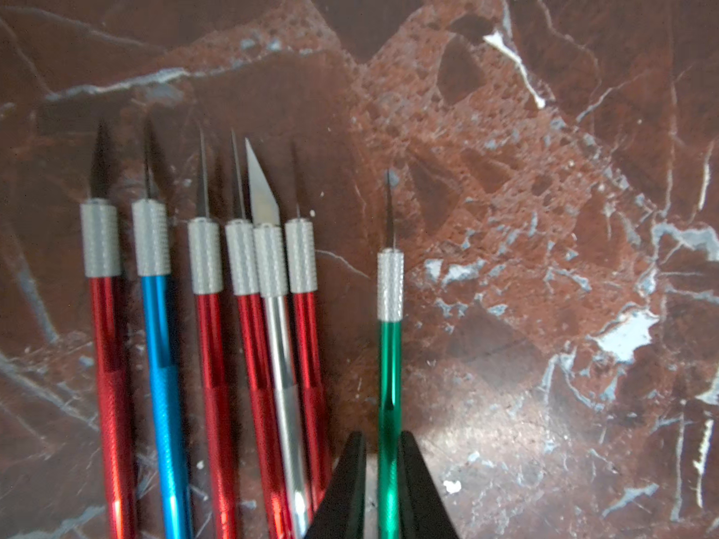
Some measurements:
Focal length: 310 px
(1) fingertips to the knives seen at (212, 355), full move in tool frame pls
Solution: left by 5.2 cm / up by 2.4 cm / forward by 1.2 cm
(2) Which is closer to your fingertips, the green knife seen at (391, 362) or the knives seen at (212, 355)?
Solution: the green knife
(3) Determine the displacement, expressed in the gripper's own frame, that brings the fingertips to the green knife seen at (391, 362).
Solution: right by 0.3 cm / up by 2.0 cm / forward by 1.3 cm
